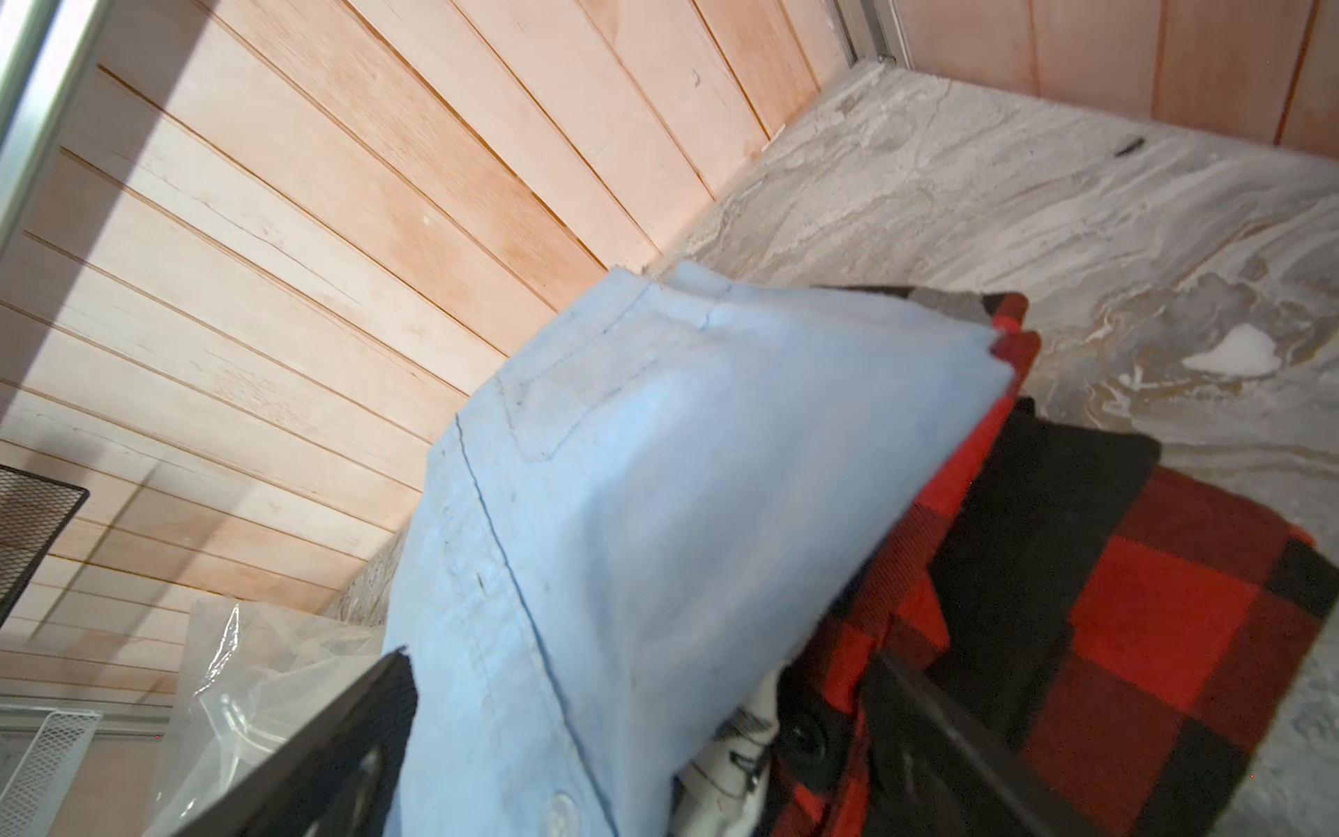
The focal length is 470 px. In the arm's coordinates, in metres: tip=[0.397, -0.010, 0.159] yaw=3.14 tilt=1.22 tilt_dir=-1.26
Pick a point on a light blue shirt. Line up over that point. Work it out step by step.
Light blue shirt: pixel (681, 466)
Where the gripper would land: (745, 702)
Offset right in the image ≈ 0.005 m, after correcting for the viewing angle (in raw pixels, the point is left of the landing spot)
Offset up in the image ≈ 0.049 m
Image right, in the arm's axes = (cos(yaw), sin(yaw)) = (cos(3.14), sin(3.14)) = (-1.000, 0.002)
Image up, in the arm's axes = (-sin(yaw), cos(yaw)) = (-0.002, -1.000)
Move = offset right × image right + offset up × image up = 0.005 × (-1.000, 0.002) + 0.049 × (-0.002, -1.000) = (-0.005, -0.049) m
New position = tip + move = (0.397, -0.010) + (-0.005, -0.049) = (0.392, -0.059) m
Distance to move = √((-0.005)² + (-0.049)²) = 0.049 m
Lined up already (within 0.02 m)? 0.049 ≥ 0.02, so no
